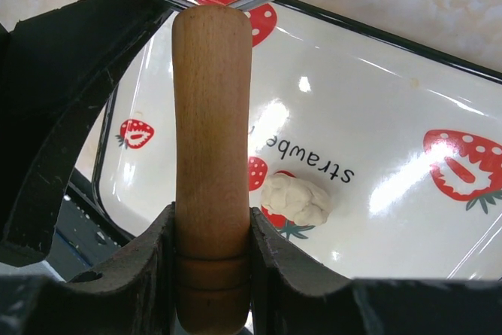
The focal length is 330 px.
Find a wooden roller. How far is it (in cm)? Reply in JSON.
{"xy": [212, 26], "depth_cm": 9.9}
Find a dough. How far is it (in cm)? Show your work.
Location: (294, 199)
Endpoints: (262, 189), (329, 212)
Size in the image = √((329 - 262)² + (212 - 189)²) = 71 px
Physical size ≈ 5.6 cm
Distance from the camera = focal length × physical size / size in the image = 330 × 5.6 / 71 = 26.0 cm
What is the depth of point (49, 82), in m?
0.111
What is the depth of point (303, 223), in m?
0.258
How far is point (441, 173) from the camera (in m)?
0.233
